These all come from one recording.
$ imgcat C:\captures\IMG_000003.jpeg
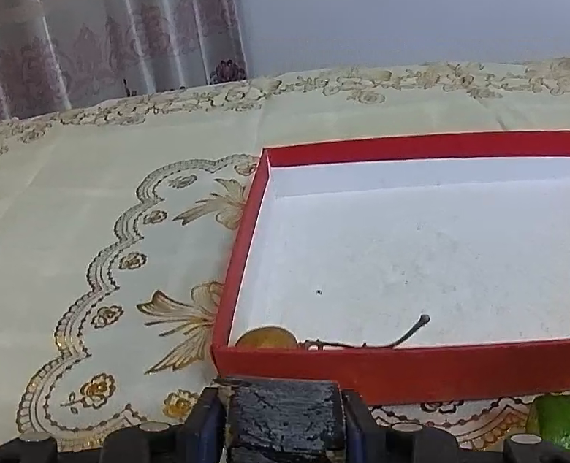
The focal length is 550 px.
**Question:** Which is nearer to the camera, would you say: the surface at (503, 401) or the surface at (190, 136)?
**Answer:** surface at (503, 401)

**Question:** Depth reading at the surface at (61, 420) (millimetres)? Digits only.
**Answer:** 217

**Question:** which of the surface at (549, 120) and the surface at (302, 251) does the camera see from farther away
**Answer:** surface at (549, 120)

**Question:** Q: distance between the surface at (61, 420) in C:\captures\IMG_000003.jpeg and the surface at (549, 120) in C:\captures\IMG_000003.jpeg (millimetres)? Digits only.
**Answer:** 442

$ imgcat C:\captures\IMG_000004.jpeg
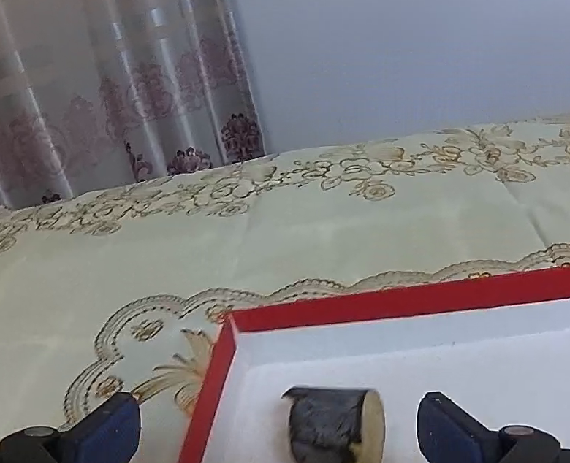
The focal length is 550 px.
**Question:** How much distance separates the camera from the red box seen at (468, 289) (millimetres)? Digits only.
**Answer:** 257

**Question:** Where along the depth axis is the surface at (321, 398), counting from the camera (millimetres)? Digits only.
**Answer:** 205

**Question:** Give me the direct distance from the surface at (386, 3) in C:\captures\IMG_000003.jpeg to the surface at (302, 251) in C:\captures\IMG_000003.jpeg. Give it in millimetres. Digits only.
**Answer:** 1018

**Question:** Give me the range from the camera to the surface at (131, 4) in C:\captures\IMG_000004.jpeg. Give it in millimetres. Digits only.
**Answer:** 1037

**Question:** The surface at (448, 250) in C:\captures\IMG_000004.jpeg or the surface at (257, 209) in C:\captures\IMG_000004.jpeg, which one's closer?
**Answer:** surface at (448, 250) in C:\captures\IMG_000004.jpeg

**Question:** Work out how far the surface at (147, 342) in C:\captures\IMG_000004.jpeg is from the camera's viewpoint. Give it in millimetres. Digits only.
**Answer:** 322

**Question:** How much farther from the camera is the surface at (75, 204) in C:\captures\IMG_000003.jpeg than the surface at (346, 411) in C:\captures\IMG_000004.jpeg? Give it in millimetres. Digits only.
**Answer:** 207

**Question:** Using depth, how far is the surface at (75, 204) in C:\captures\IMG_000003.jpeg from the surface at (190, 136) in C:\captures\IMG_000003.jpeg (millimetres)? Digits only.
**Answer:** 130

